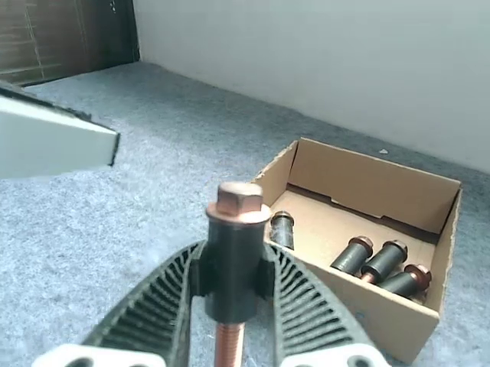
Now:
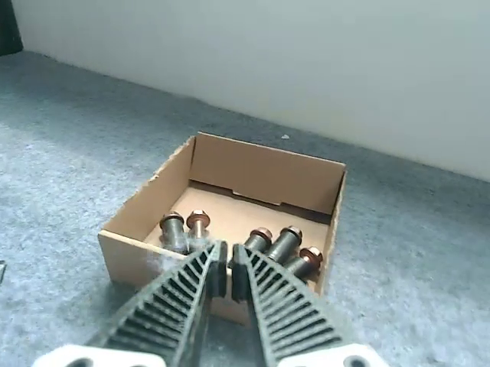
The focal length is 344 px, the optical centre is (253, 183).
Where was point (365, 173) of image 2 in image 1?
[477, 196]
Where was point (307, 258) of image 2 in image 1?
[414, 275]
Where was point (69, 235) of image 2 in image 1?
[177, 222]
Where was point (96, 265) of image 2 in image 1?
hidden
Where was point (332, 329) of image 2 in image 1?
on the gripper
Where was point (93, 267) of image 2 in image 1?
hidden
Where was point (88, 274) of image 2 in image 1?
hidden
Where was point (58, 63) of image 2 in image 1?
[169, 72]
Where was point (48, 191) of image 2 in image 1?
[160, 181]
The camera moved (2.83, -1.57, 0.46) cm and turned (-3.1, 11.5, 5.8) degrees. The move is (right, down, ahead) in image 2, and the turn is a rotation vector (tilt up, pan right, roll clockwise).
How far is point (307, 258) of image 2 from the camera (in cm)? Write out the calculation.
Match in image 1: (414, 275)
Lens distortion: small
Without the rotation = (414, 275) rotated by (3.1, -11.5, -5.8) degrees = (342, 238)
Parallax in x = 342 - 307 = 35 px
Pixels from centre = 342 - 253 = 89 px
Depth = (focal length × move right - pixels from centre × move ahead) / parallax = (344 × 2.83 - 89 × 0.46) / 35 = (973.52 - 40.94) / 35 = 932.58 / 35 = 26.6 cm
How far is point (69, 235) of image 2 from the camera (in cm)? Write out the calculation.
Match in image 1: (177, 222)
Lens distortion: small
Without the rotation = (177, 222) rotated by (3.1, -11.5, -5.8) degrees = (105, 217)
Parallax in x = 105 - 69 = 36 px
Pixels from centre = 105 - 253 = -148 px
Depth = (focal length × move right - pixels from centre × move ahead) / parallax = (344 × 2.83 - (-148) × 0.46) / 36 = (973.52 - (-68.08)) / 36 = 1041.6 / 36 = 28.9 cm
